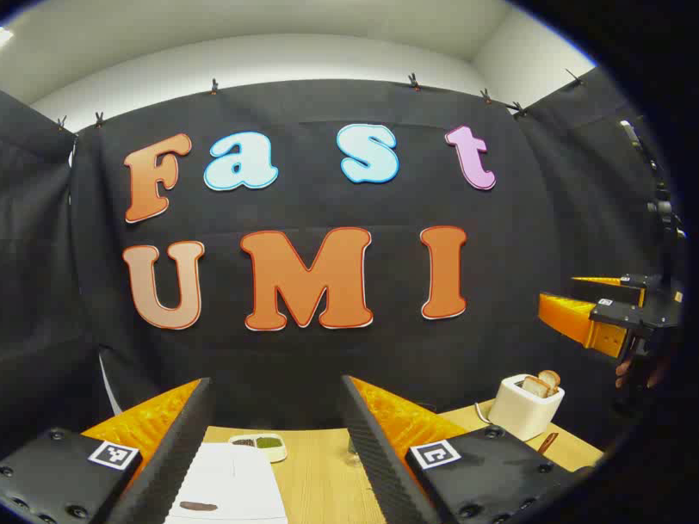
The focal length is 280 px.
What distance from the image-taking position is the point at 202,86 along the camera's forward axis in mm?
775

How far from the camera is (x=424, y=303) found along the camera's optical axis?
0.749 metres

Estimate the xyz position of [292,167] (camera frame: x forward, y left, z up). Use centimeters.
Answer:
(73.7, 15.1, 31.0)

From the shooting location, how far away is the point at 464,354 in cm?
75.2

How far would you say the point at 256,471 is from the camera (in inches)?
13.13

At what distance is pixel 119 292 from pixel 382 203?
948mm

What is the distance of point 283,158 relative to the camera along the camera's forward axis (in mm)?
738

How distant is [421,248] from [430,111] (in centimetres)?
55.1

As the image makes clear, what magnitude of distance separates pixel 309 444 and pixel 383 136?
1038 mm

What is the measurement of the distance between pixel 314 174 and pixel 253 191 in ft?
0.604

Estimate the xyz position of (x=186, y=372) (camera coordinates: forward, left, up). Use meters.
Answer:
(0.717, 0.513, -0.423)

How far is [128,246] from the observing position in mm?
701

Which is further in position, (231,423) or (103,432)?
(231,423)

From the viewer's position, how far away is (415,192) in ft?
2.511

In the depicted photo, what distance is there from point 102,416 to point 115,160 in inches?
46.30

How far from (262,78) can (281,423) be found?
140.5 centimetres

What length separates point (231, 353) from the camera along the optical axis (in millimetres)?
720

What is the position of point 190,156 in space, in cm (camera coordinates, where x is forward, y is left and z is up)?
(72.7, 49.0, 40.7)

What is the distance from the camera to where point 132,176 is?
2.301ft

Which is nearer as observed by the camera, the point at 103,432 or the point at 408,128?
the point at 103,432

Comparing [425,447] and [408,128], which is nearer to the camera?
[425,447]
